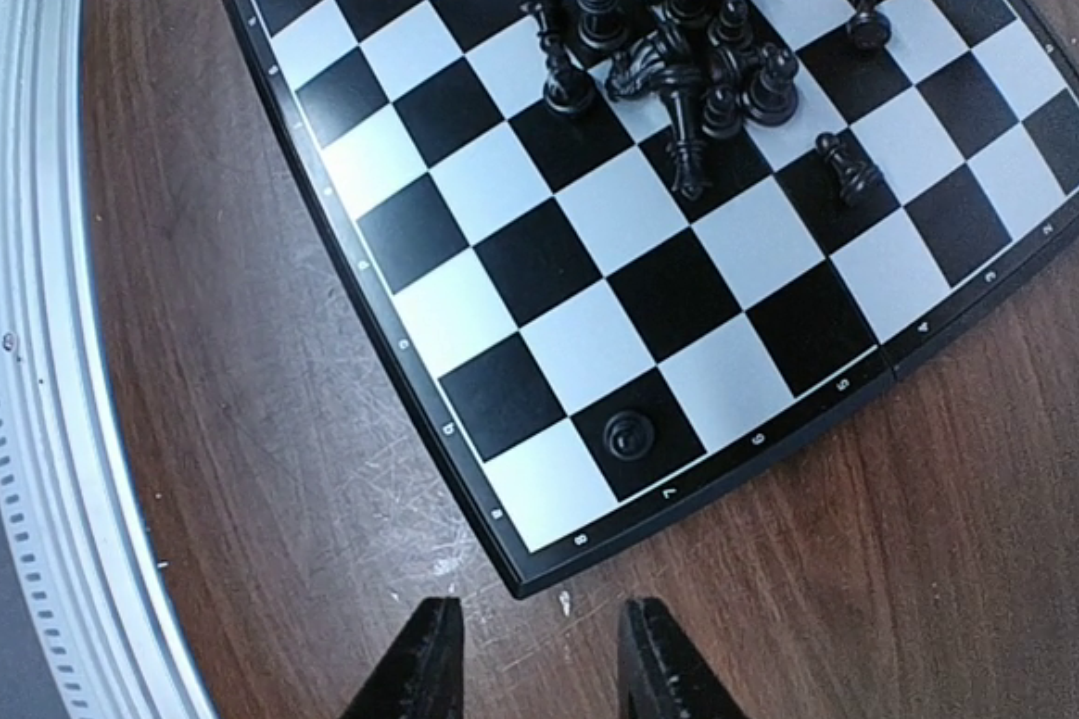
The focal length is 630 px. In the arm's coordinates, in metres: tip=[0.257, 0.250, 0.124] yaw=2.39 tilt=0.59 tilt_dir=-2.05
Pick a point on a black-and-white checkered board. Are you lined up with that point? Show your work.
Black-and-white checkered board: pixel (544, 293)
Where the gripper would land: (596, 515)
Offset right in the image ≈ -0.015 m
Offset up in the image ≈ 0.071 m
Image right, in the arm's axes = (cos(yaw), sin(yaw)) = (cos(2.39), sin(2.39)) = (-0.731, 0.683)
Image up, in the arm's axes = (-sin(yaw), cos(yaw)) = (-0.683, -0.731)
Move = offset right × image right + offset up × image up = -0.015 × (-0.731, 0.683) + 0.071 × (-0.683, -0.731) = (-0.038, -0.062) m
Goal = tip + move = (0.257, 0.250) + (-0.038, -0.062) = (0.219, 0.188) m
Distance to move = √((-0.038)² + (-0.062)²) = 0.073 m
Lined up (within 0.02 m)? 0.073 ≥ 0.02, so no
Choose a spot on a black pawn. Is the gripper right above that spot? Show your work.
Black pawn: pixel (868, 28)
Where the gripper would land: (596, 515)
Offset right in the image ≈ 0.098 m
Offset up in the image ≈ 0.151 m
Image right, in the arm's axes = (cos(yaw), sin(yaw)) = (cos(2.39), sin(2.39)) = (-0.731, 0.683)
Image up, in the arm's axes = (-sin(yaw), cos(yaw)) = (-0.683, -0.731)
Move = offset right × image right + offset up × image up = 0.098 × (-0.731, 0.683) + 0.151 × (-0.683, -0.731) = (-0.175, -0.043) m
Goal = tip + move = (0.257, 0.250) + (-0.175, -0.043) = (0.082, 0.207) m
Distance to move = √((-0.175)² + (-0.043)²) = 0.180 m
Lined up (within 0.02 m)? 0.180 ≥ 0.02, so no
